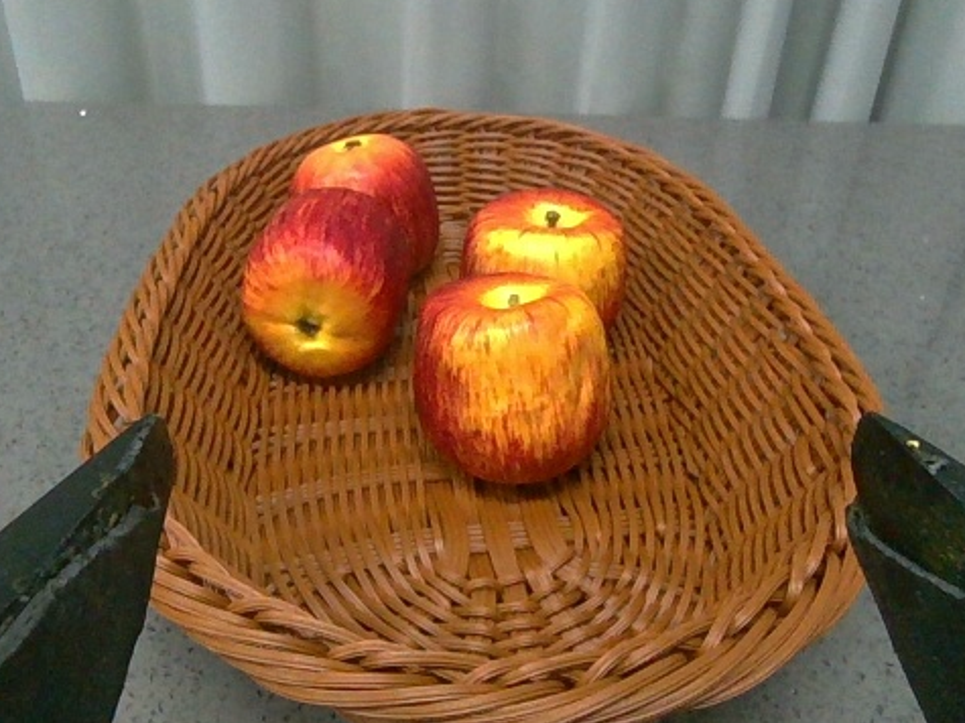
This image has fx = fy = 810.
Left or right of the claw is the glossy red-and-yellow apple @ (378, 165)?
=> left
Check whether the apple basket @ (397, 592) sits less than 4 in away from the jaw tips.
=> no
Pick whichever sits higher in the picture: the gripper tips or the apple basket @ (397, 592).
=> the gripper tips
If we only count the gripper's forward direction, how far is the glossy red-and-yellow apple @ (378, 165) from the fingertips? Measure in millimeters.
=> roughly 259 mm
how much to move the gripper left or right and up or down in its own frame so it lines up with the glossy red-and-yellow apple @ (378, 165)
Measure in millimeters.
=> left: 30 mm, down: 77 mm
